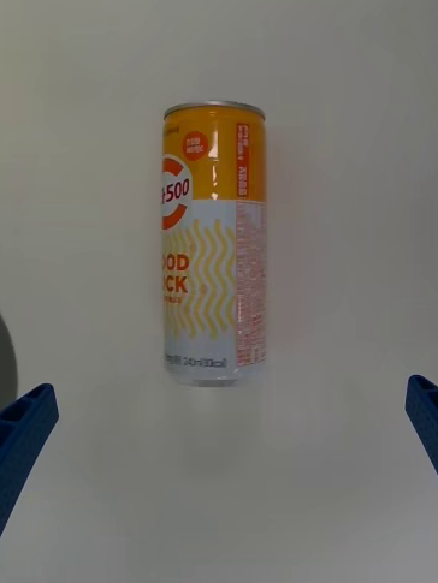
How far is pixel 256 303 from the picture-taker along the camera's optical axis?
9.01 inches

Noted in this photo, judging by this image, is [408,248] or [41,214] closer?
[408,248]

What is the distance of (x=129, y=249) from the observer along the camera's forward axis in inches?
11.23

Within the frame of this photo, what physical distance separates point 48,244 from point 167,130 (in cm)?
12.2

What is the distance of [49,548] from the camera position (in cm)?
32.1

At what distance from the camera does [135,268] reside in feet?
0.936

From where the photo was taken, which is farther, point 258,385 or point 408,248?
point 258,385

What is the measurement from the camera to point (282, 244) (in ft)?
0.847

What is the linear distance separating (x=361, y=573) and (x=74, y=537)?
178 mm

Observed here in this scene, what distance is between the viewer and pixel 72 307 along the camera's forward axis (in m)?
0.300

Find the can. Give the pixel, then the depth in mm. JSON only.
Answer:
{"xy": [217, 247], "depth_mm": 218}

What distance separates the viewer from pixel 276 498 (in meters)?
0.272

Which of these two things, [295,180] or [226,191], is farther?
[295,180]

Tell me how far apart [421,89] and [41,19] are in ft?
0.770

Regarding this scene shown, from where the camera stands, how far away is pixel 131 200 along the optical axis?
283 mm

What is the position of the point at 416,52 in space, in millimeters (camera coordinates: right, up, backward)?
(100, 121, -227)

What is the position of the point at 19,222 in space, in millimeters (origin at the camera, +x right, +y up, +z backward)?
(-128, 44, -306)
